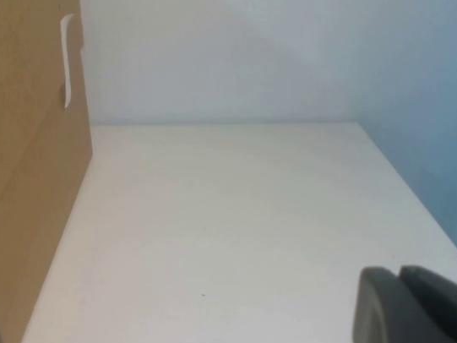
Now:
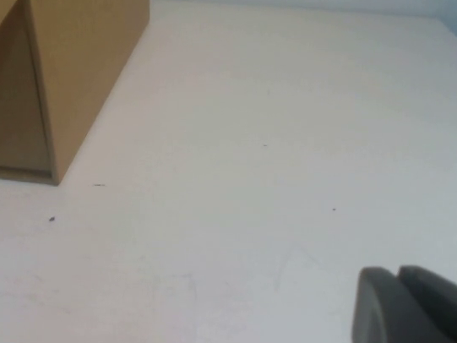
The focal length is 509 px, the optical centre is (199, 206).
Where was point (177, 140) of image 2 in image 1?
[122, 297]
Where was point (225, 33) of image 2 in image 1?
[163, 160]
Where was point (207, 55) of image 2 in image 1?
[148, 189]
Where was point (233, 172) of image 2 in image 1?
[176, 330]
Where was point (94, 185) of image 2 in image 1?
out of view
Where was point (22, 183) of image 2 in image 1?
out of view
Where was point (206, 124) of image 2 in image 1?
[149, 274]
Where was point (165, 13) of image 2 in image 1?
[106, 142]
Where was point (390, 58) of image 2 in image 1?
[314, 175]
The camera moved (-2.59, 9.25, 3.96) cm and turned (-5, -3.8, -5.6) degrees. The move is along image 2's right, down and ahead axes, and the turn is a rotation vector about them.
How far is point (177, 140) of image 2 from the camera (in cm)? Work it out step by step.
Match in image 1: (122, 297)
Lens distortion: small
With the camera's turn undone = (122, 297) rotated by (5, 3.8, 5.6) degrees = (151, 245)
Parallax in y = 245 − 140 = 105 px
Pixels from centre = 245 − 206 = 39 px
Depth = (focal length × move down − pixels from centre × move ahead) / parallax = (509 × 9.25 − 39 × 3.96) / 105 = (4708.25 − 154.44) / 105 = 4553.81 / 105 = 43.4 cm
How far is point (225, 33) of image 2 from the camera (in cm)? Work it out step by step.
Match in image 1: (163, 160)
Lens distortion: small
With the camera's turn undone = (163, 160) rotated by (5, 3.8, 5.6) degrees = (203, 113)
Parallax in y = 113 − 33 = 80 px
Pixels from centre = 113 − 206 = -93 px
Depth = (focal length × move down − pixels from centre × move ahead) / parallax = (509 × 9.25 − (-93) × 3.96) / 80 = (4708.25 − (-368.28)) / 80 = 5076.53 / 80 = 63.5 cm
